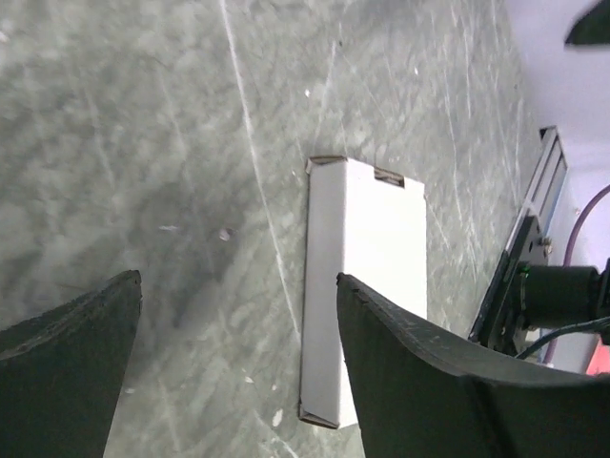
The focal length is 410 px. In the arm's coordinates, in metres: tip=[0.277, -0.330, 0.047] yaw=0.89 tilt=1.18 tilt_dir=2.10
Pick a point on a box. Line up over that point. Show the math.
Box: at (368, 200)
Going straight down, the gripper lands at: (188, 281)
Error right in the picture ≈ 0.087 m
Error up in the picture ≈ 0.043 m
Picture right, in the arm's axes = (cos(yaw), sin(yaw)) = (cos(0.89), sin(0.89)) = (0.629, 0.777)
Picture up, in the arm's axes = (-sin(yaw), cos(yaw)) = (-0.777, 0.629)
Move = error right × picture right + error up × picture up = 0.087 × (0.629, 0.777) + 0.043 × (-0.777, 0.629) = (0.021, 0.095) m
New position = tip + move = (0.277, -0.330) + (0.021, 0.095) = (0.298, -0.235) m
Length of the move = √(0.021² + 0.095²) = 0.097 m
Lined up already (within 0.02 m)? 0.097 ≥ 0.02, so no
